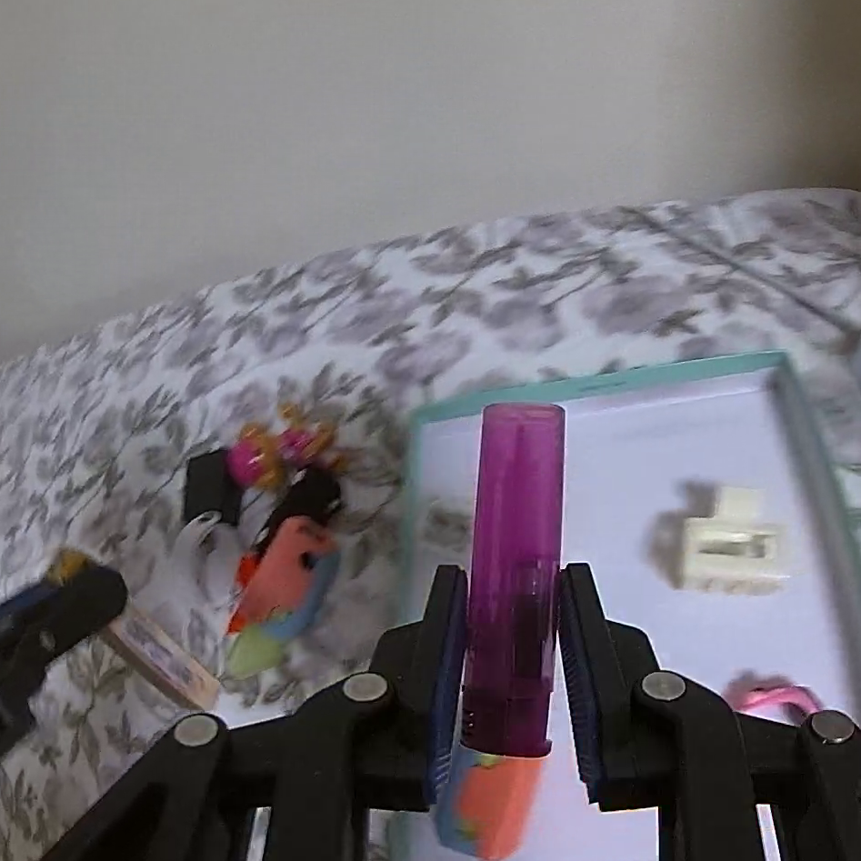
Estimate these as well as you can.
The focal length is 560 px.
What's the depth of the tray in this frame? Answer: 0.325 meters.
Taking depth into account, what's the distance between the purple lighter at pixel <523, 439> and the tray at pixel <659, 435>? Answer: 0.216 meters.
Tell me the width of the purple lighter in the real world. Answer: 0.019 meters.
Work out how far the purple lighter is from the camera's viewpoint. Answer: 0.128 meters.
